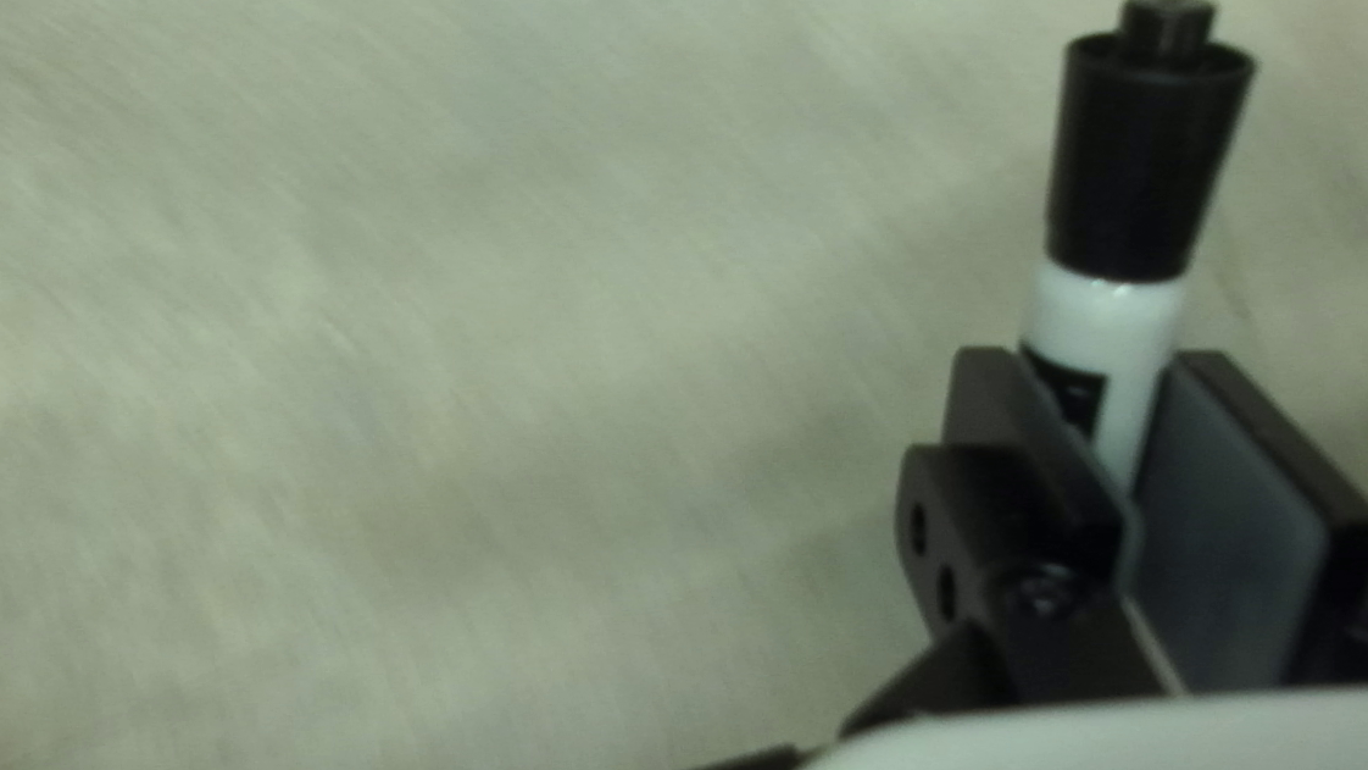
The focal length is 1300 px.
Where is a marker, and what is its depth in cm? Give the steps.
Position in the image: (1158, 81)
Edge pixels: (1047, 212), (1191, 253)
Span in pixels = √((1191 - 1047)² + (253 - 212)²) = 150 px
Real span ≈ 1.5 cm
Distance from the camera = focal length × real span / span in pixels = 1300 × 1.5 / 150 = 13.0 cm
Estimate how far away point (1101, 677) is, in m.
0.105
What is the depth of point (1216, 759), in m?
0.078
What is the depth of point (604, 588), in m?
0.278
